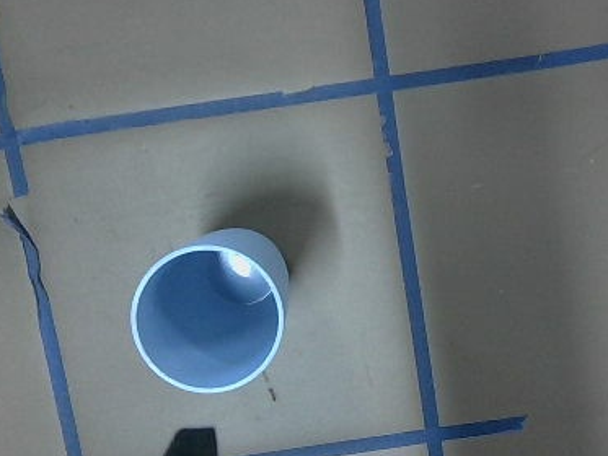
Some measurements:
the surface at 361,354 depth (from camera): 512 millimeters
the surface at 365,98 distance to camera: 475 millimeters
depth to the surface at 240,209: 498 millimeters
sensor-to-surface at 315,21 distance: 468 millimeters
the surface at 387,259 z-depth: 496 millimeters
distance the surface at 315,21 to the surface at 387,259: 160 millimeters
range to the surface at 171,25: 477 millimeters
